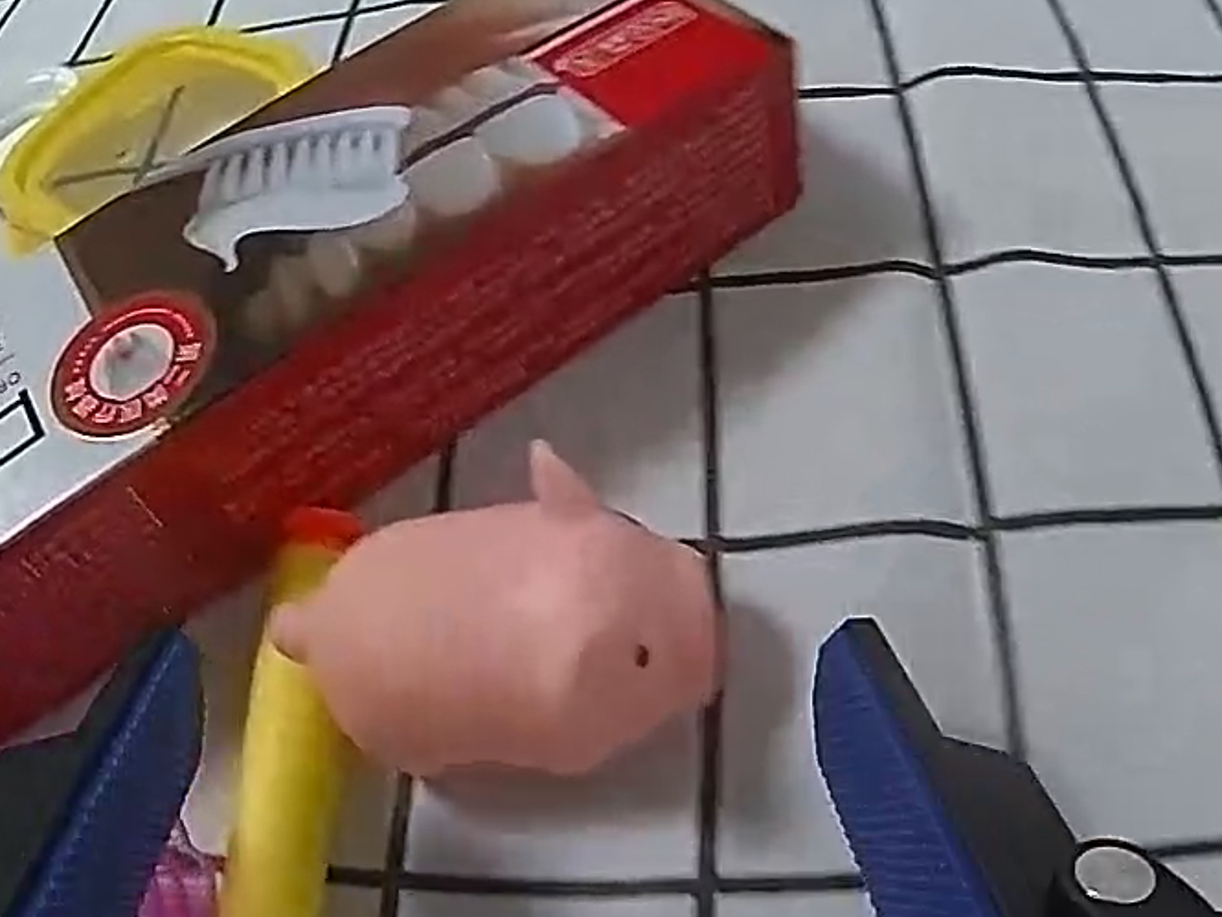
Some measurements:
range to the pink pig toy ... 12 centimetres.
the pink pig toy span across ... 4 centimetres.
distance the red toothpaste box at (322, 294) to the pink pig toy at (537, 634) ... 5 centimetres.
